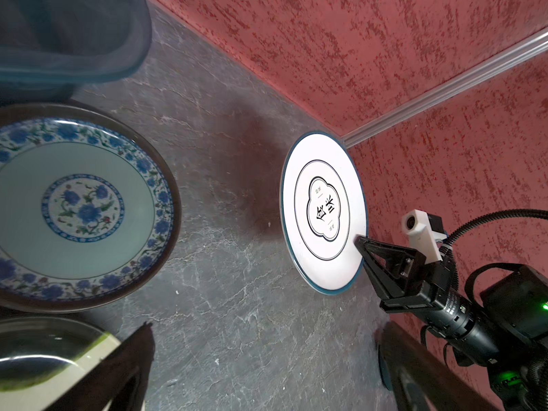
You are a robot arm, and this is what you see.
Question: To get my fingers lined up with the round teal-patterned plate seen at x=59, y=209, which way and how far do I move sideways? Reply in plain English.
Answer: 0.158 m left to line up with the round teal-patterned plate seen at x=59, y=209.

Question: Tell me the up/down offset of the round teal-patterned plate seen at x=59, y=209 relative to the end effector's line of sight in the wrist image. Answer in a sentence.
Answer: Moving 0.005 m up aligns it.

Question: Would the round teal-patterned plate seen at x=59, y=209 remain out ahead of the end effector after it moves 0.23 m forward? Return a boolean.
Answer: false

